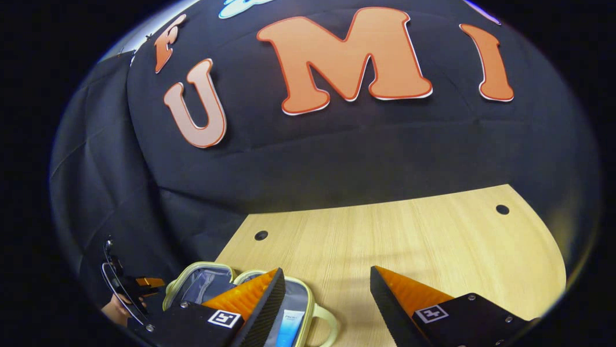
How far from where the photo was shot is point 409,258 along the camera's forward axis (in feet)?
1.174

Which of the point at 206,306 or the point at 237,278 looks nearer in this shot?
the point at 206,306

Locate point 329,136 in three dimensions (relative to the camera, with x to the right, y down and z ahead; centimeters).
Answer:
(5.2, -10.6, 45.9)

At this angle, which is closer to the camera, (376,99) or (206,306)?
(206,306)

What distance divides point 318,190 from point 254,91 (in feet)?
1.242

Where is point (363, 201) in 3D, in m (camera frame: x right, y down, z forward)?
(0.180, 0.101, 0.572)

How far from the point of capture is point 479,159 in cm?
37.7

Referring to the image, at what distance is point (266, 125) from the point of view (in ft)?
1.549

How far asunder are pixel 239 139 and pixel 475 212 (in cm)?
77.2

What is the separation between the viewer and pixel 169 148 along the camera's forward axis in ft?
1.869

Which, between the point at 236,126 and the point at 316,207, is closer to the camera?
the point at 236,126

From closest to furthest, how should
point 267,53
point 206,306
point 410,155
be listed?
point 206,306, point 267,53, point 410,155

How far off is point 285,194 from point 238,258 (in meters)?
0.290

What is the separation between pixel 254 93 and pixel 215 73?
0.510ft

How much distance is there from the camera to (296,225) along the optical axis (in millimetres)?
598

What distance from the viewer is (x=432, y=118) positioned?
1.179 feet

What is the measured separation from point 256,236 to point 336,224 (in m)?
0.283

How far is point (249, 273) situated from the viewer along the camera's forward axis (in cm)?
37.0

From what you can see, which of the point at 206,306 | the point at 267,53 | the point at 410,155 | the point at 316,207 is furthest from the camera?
the point at 316,207

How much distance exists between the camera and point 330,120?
0.432m

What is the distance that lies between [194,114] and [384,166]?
0.603 m

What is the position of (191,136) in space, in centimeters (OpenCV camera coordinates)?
(-39.8, -15.1, 53.1)

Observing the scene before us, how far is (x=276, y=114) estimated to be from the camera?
17.70 inches
